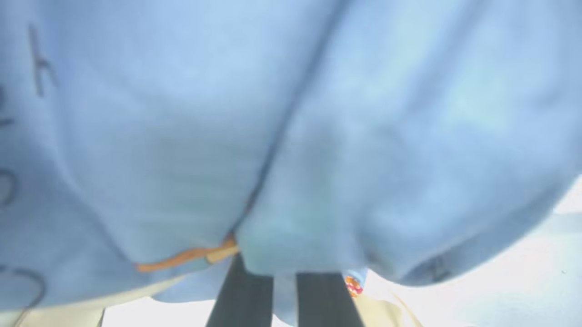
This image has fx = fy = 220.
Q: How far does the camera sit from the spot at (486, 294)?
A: about 437mm
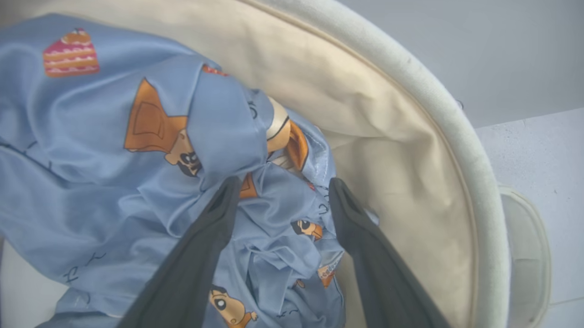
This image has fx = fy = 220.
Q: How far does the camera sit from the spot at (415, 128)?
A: about 103mm
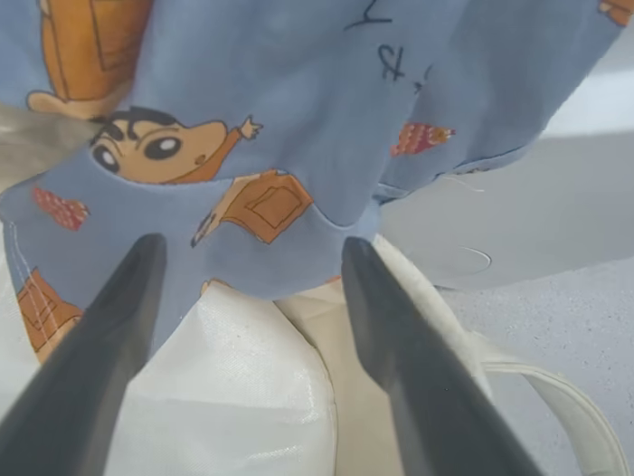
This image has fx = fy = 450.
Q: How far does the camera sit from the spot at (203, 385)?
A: about 306mm
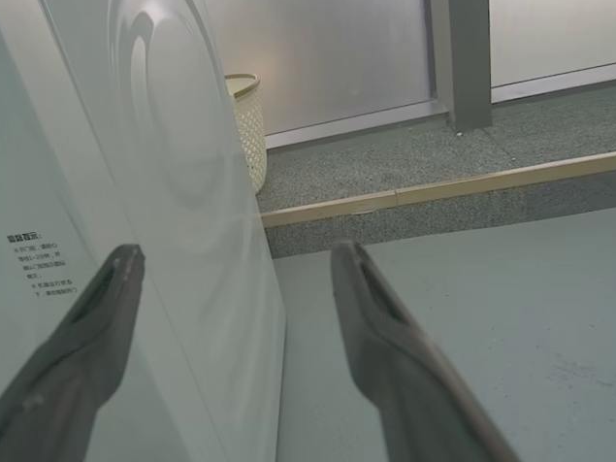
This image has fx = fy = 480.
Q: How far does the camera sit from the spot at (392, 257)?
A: about 1076mm
